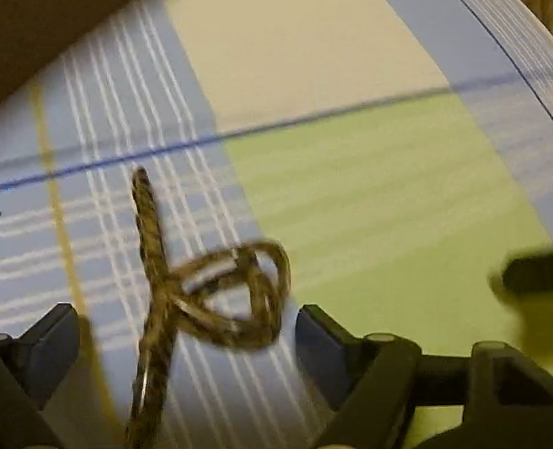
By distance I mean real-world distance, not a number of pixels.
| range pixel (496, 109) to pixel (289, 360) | 20.0 cm |
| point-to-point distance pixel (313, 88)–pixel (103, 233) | 12.7 cm |
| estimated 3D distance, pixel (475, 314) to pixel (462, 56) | 17.3 cm |
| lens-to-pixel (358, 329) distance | 19.0 cm |
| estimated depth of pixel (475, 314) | 20.6 cm |
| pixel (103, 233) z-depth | 18.4 cm |
